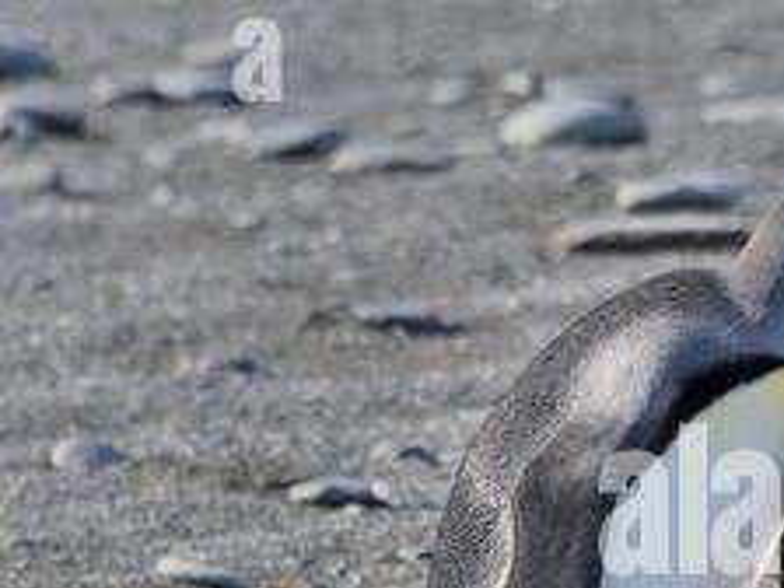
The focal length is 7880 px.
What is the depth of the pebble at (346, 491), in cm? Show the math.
Opposite edges: (286, 493), (388, 493)
True size ≈ 18.8 cm
Size in the image = 388 − 286 = 102 px
Distance = focal length × true size ÷ size in the image = 7880 × 18.8 ÷ 102 = 1452.4 cm
